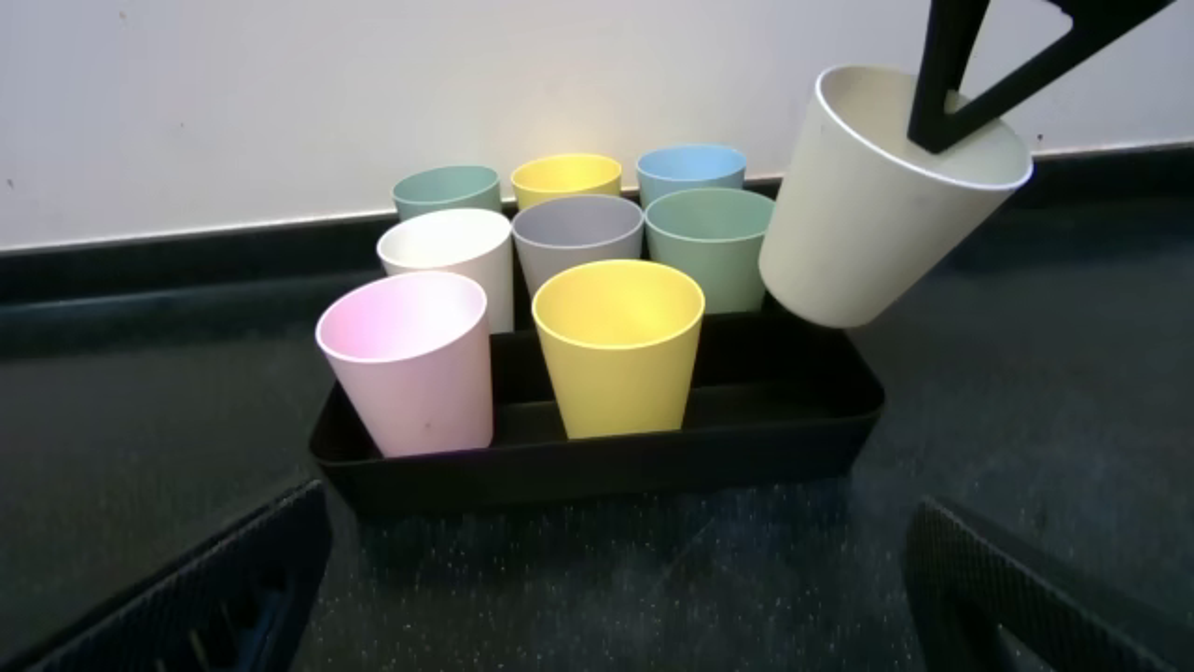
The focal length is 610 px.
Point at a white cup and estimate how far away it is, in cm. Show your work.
Pixel: (881, 202)
Edge pixels: (787, 173), (966, 233)
Span in pixels = sqrt((966 - 787)**2 + (233 - 173)**2) = 189 px
True span ~ 7.2 cm
Depth = focal length * true span / span in pixels = 610 * 7.2 / 189 = 23.2 cm
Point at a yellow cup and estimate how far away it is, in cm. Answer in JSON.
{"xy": [620, 307], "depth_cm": 33.2}
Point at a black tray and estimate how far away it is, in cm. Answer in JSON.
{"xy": [786, 400], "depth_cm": 36.1}
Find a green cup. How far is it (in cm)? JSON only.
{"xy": [706, 223], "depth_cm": 41.1}
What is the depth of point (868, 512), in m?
0.294
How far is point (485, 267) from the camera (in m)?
0.352
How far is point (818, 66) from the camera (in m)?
0.529
